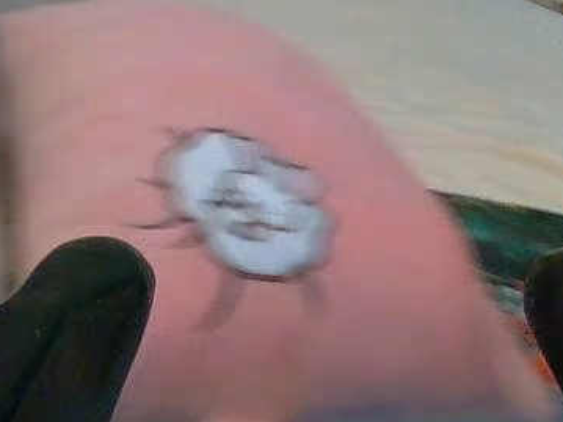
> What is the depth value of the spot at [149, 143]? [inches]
approx. 10.8 inches
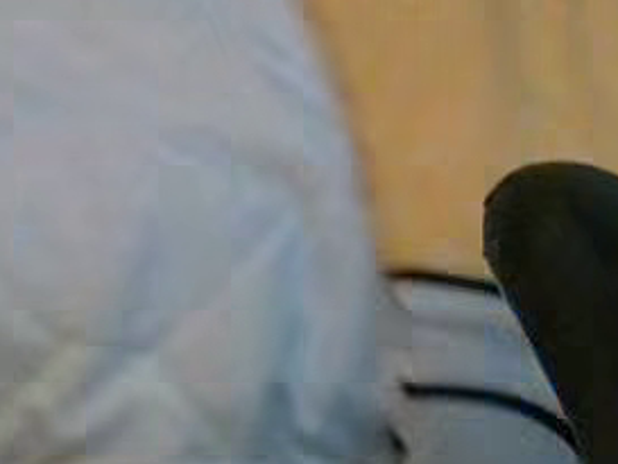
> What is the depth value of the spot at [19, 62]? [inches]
approx. 16.8 inches
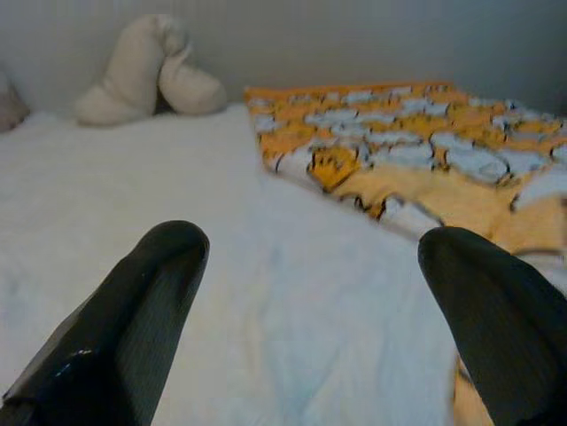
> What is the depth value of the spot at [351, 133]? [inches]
approx. 34.2 inches
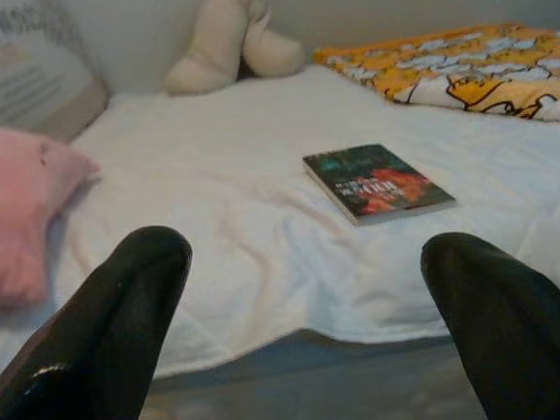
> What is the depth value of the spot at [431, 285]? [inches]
approx. 4.0 inches
